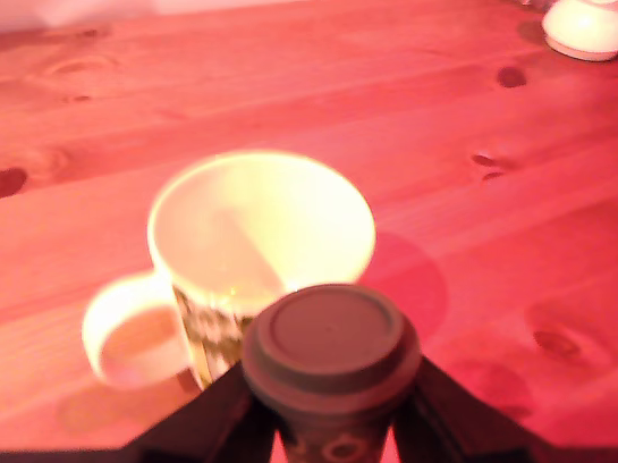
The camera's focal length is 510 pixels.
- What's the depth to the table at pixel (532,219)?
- 32.1cm.
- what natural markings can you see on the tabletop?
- wood grain with dark knots
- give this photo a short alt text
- gripper near a mug on a table
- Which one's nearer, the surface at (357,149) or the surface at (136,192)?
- The surface at (136,192).
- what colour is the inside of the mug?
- it's a pale, creamy white, looking a bit yellowish in the light.
